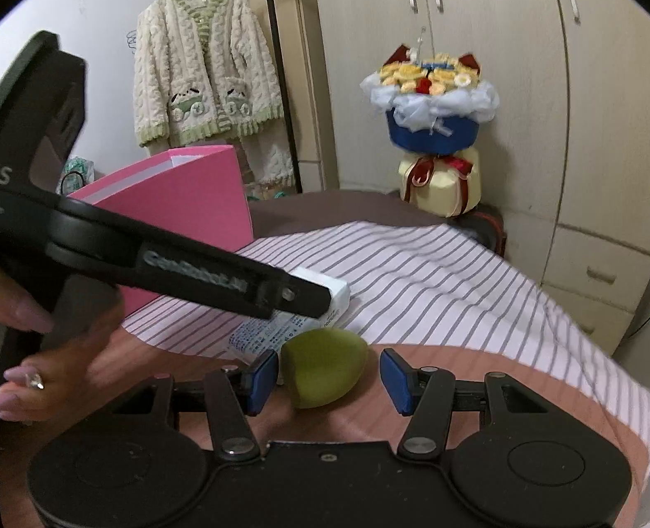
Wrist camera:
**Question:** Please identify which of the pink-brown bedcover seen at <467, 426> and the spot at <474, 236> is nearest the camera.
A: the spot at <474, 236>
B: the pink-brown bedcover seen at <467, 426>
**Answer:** B

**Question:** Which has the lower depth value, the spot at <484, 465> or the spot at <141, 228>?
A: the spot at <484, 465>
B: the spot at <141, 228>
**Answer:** A

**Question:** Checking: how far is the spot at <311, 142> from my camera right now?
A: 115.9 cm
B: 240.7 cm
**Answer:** A

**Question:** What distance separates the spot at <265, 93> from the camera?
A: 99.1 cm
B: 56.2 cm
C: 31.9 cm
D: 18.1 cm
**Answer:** A

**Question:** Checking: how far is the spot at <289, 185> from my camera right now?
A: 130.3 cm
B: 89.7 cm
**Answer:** A

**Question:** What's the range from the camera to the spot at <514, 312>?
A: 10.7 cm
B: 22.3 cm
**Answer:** B

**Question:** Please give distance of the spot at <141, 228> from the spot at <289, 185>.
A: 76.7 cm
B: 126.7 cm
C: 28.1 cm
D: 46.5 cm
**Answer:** B

